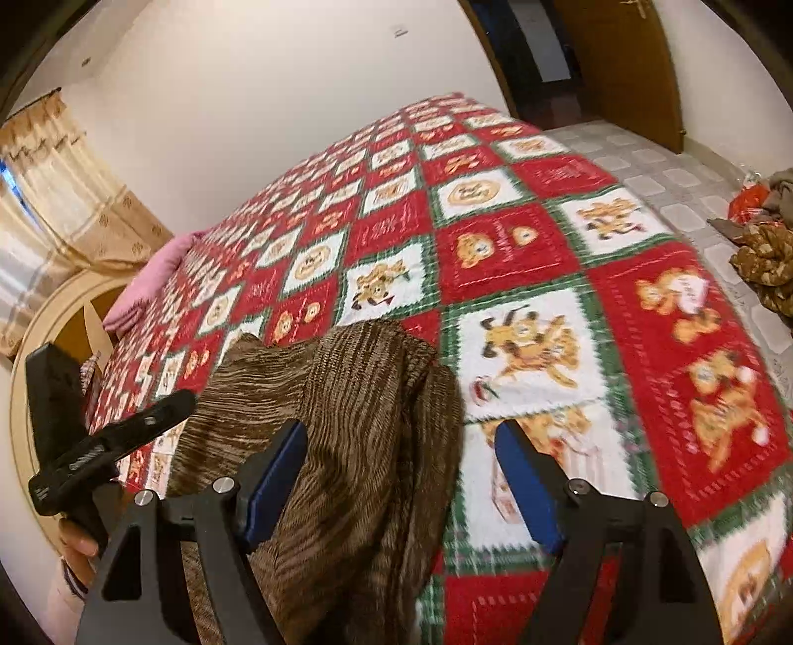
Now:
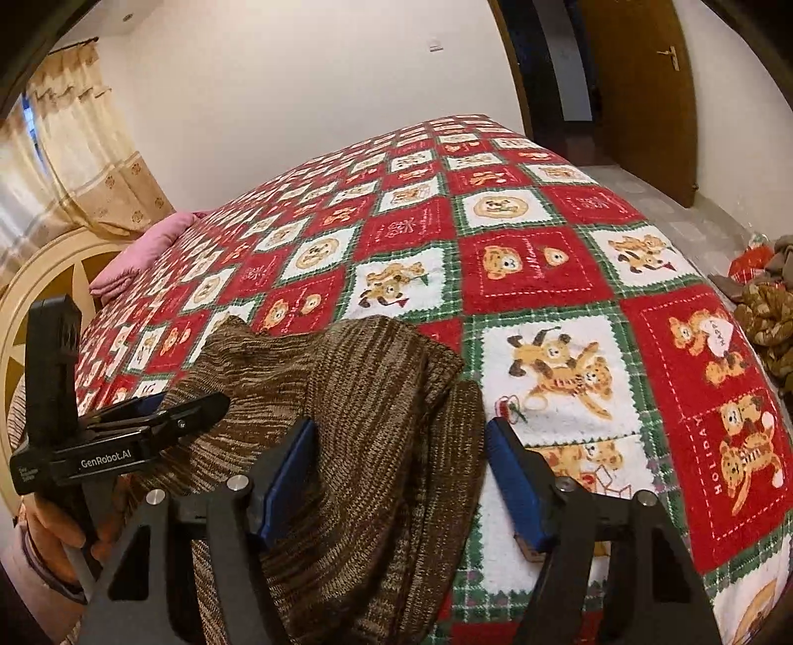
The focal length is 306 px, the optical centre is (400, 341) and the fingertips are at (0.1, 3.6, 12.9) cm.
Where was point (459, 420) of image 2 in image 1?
[435, 400]
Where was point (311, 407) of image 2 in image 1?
[309, 403]
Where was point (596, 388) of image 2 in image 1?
[563, 359]
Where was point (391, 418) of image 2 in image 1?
[381, 407]
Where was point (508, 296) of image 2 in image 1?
[481, 282]
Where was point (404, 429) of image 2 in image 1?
[393, 416]
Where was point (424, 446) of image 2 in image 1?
[407, 425]
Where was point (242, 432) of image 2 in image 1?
[255, 431]
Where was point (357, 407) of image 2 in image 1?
[352, 399]
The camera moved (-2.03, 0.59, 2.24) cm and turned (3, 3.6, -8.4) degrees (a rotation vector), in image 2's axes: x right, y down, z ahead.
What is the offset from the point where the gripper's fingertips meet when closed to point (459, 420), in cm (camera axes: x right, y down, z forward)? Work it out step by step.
Same point in image 1: (435, 400)
Lens distortion: small
With the camera's turn undone = (435, 400) rotated by (-3, -3.6, 8.4) degrees = (406, 420)
Shift in x = 406 - 459 = -53 px
Pixels from centre = 406 - 400 = 6 px
Depth = (focal length · move right - pixels from centre · move ahead) / shift = (306 · (-2.03) - 6 · 2.24) / (-53) = (-621.18 - 13.44) / (-53) = -634.62 / (-53) = 12.0 cm
Right of the camera = (x - centre x) · depth / focal length = (459 - 400) · 12.0 / 306 = 2.3 cm
Down from the camera = (y - centre y) · depth / focal length = (420 - 341) · 12.0 / 306 = 3.1 cm
Offset = (right, down, depth) - fingertips = (2.3, 3.1, 12.0) - (0.1, 3.6, 12.9) = (2.2, -0.5, -0.9) cm
Would the fingertips close on that exact spot? maybe
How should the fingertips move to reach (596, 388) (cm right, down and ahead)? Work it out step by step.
Same point in image 1: (563, 359)
Lens distortion: too large to triangulate
Depth ≈ 11.6 cm
Right of the camera ≈ 8.9 cm
Down from the camera ≈ 2.1 cm
Offset = (right, down, depth) - fingertips = (8.9, 2.1, 11.6) - (0.1, 3.6, 12.9) = (8.8, -1.5, -1.3) cm
Would the fingertips close on that exact spot? no
